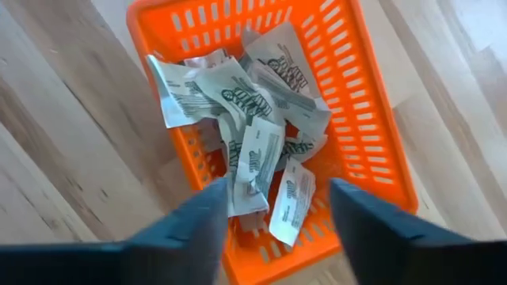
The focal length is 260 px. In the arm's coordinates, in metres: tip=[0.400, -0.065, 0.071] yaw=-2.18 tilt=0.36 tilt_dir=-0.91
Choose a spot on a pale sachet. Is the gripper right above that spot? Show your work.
Pale sachet: pixel (296, 190)
Going straight down, the gripper lands at: (264, 172)
Error right in the image ~ 0.022 m
Error up in the image ~ -0.012 m
Image right, in the arm's axes = (cos(yaw), sin(yaw)) = (cos(-2.18), sin(-2.18)) = (-0.572, -0.820)
Image up, in the arm's axes = (-sin(yaw), cos(yaw)) = (0.820, -0.572)
Move = error right * image right + error up * image up = 0.022 * (-0.572, -0.820) + (-0.012) * (0.820, -0.572) = (-0.022, -0.011) m
New position = tip + move = (0.400, -0.065) + (-0.022, -0.011) = (0.378, -0.076) m
Length of the move = sqrt((-0.022)**2 + (-0.011)**2) = 0.025 m
Lined up (within 0.02 m)? 0.025 >= 0.02, so no
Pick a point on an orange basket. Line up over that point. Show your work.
Orange basket: pixel (180, 28)
Going straight down, the gripper lands at: (264, 172)
Error right in the image ~ -0.049 m
Error up in the image ~ 0.082 m
Image right, in the arm's axes = (cos(yaw), sin(yaw)) = (cos(-2.18), sin(-2.18)) = (-0.572, -0.820)
Image up, in the arm's axes = (-sin(yaw), cos(yaw)) = (0.820, -0.572)
Move = error right * image right + error up * image up = -0.049 * (-0.572, -0.820) + 0.082 * (0.820, -0.572) = (0.095, -0.007) m
New position = tip + move = (0.400, -0.065) + (0.095, -0.007) = (0.495, -0.072) m
Length of the move = sqrt(0.095**2 + (-0.007)**2) = 0.095 m
Lined up already (within 0.02 m)? 0.095 >= 0.02, so no
